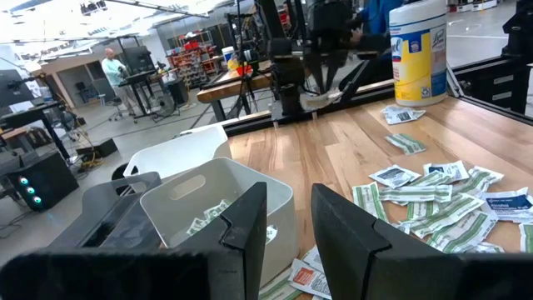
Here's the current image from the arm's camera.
**Question:** I want to touch the green-and-white strip near (x=458, y=237). How should I move, in my own frame?
**Answer:** right: 17.4 centimetres, then down: 11.1 centimetres, then forward: 12.0 centimetres

**Question:** Shift the hand to face the green-and-white packet near (x=465, y=203): how much over and up or down?
**Answer:** right: 20.7 centimetres, then down: 9.8 centimetres

**Question:** depth from camera for the green-and-white packet near (x=465, y=203)
**Answer:** ~29.6 centimetres

